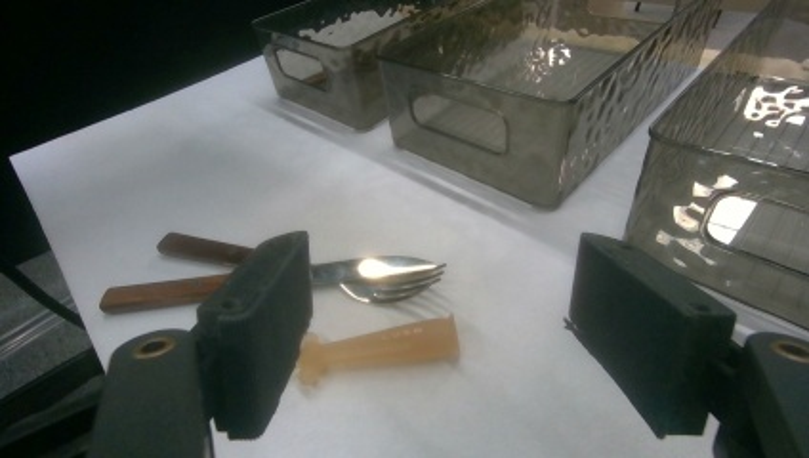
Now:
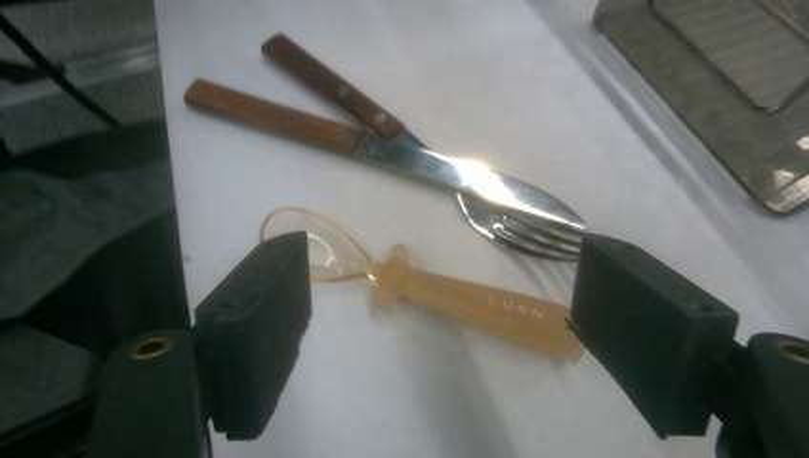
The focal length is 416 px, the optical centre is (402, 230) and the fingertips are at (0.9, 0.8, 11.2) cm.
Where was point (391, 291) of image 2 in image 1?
[313, 367]
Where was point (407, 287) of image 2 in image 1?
[324, 357]
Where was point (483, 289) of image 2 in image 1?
[377, 333]
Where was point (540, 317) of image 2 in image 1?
[421, 331]
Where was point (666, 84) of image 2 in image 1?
[454, 162]
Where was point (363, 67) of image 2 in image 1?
[242, 230]
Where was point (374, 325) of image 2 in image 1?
[310, 401]
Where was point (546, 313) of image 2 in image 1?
[424, 327]
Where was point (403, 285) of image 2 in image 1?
[321, 357]
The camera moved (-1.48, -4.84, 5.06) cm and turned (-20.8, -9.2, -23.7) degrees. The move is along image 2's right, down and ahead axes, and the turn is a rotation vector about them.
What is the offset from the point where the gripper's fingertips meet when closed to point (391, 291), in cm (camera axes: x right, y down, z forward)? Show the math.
Same point in image 1: (313, 367)
Lens distortion: small
Corrected for the turn = (313, 367) rotated by (20.8, 9.2, 23.7) degrees = (368, 183)
Parallax in y = 183 - 291 = -108 px
Pixels from centre = 183 - 230 = -47 px
Depth = (focal length * move down - pixels from centre * move ahead) / parallax = (416 * (-4.84) - (-47) * 5.06) / (-108) = (-2013.44 - (-237.82)) / (-108) = -1775.62 / (-108) = 16.4 cm
Right of the camera = (x - centre x) * depth / focal length = (391 - 402) * 16.4 / 416 = -0.4 cm
Down from the camera = (y - centre y) * depth / focal length = (291 - 230) * 16.4 / 416 = 2.4 cm
From the fingertips = (right, down, depth) - fingertips = (-0.4, 2.4, 16.4) - (0.9, 0.8, 11.2) = (-1.3, 1.6, 5.2) cm
Between the fingers? no
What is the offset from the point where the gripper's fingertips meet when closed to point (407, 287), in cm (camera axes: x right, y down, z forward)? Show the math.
Same point in image 1: (324, 357)
Lens distortion: small
Corrected for the turn = (324, 357) rotated by (20.8, 9.2, 23.7) degrees = (380, 179)
Parallax in y = 179 - 287 = -108 px
Pixels from centre = 179 - 230 = -51 px
Depth = (focal length * move down - pixels from centre * move ahead) / parallax = (416 * (-4.84) - (-51) * 5.06) / (-108) = (-2013.44 - (-258.06)) / (-108) = -1755.38 / (-108) = 16.3 cm
Right of the camera = (x - centre x) * depth / focal length = (407 - 402) * 16.3 / 416 = 0.2 cm
Down from the camera = (y - centre y) * depth / focal length = (287 - 230) * 16.3 / 416 = 2.2 cm
From the fingertips = (right, down, depth) - fingertips = (0.2, 2.2, 16.3) - (0.9, 0.8, 11.2) = (-0.7, 1.4, 5.1) cm
Between the fingers? no
